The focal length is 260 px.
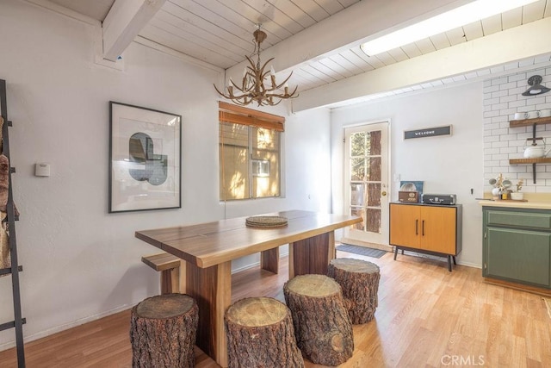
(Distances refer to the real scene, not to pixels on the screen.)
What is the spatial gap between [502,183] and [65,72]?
474 cm

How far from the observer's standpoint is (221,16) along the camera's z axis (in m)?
2.13

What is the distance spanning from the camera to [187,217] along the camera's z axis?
114 inches

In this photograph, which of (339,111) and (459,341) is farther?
(339,111)

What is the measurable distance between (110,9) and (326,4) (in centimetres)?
170

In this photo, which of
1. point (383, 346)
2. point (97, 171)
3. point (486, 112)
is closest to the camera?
point (383, 346)

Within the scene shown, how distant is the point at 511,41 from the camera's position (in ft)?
7.45

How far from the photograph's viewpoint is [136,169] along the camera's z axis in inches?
97.7

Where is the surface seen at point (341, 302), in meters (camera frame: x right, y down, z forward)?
(0.45, 0.82, 1.81)

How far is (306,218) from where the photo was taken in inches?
102

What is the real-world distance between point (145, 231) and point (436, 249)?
3467 millimetres

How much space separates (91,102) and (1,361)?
195 cm

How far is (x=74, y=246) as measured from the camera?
7.11 feet

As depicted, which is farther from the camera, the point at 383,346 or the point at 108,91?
the point at 108,91

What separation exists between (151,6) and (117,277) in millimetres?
2187

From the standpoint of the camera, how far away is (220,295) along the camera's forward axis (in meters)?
1.68

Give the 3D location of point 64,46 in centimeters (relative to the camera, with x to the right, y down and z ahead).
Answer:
(-168, -109, 210)

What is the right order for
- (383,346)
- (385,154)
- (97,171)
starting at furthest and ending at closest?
(385,154)
(97,171)
(383,346)

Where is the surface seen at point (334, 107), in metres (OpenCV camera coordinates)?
(1.09, -1.42, 4.88)

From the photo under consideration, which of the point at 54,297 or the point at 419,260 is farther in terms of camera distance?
the point at 419,260

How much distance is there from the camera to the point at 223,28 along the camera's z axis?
2289 millimetres

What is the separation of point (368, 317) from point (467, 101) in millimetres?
3212

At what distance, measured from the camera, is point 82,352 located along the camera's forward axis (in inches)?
73.5
